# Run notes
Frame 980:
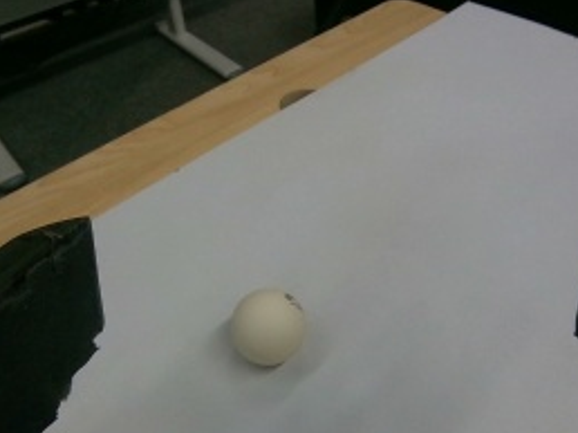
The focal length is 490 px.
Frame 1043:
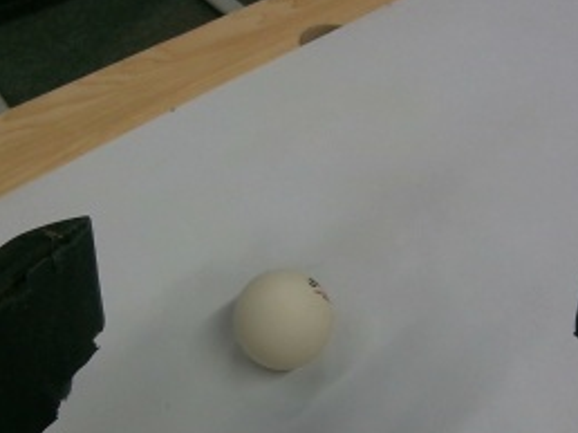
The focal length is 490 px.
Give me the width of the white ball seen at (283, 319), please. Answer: 3.9 centimeters
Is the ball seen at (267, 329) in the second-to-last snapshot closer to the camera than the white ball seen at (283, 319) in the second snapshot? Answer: No
